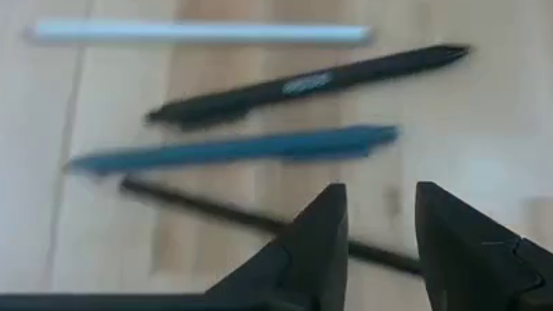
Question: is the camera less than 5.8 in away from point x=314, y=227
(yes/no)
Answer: Yes

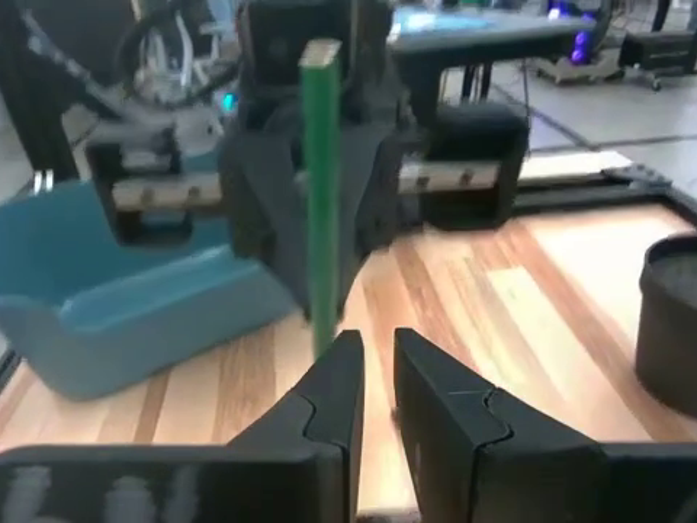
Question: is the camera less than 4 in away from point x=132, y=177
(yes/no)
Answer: No

